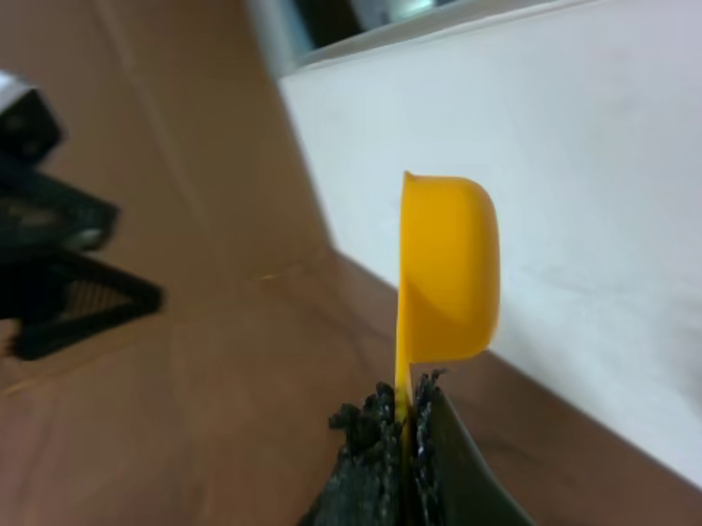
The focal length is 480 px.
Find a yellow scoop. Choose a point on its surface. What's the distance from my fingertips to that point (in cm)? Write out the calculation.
Where the fingertips would meet: at (390, 434), depth ≈ 9.5 cm
Yellow scoop: at (449, 250), depth ≈ 9.8 cm
Forward = object depth − fingertip depth = 9.8 − 9.5 = 0.3 cm
Right of the fingertips ≈ 1.2 cm
Down from the fingertips ≈ -3.7 cm
Total distance = √(forward² + right² + down²) = √(0.3² + 1.2² + (-3.7)²) = 3.9 cm
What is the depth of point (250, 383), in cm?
64.0
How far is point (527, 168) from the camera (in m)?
0.39
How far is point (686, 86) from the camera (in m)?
0.25
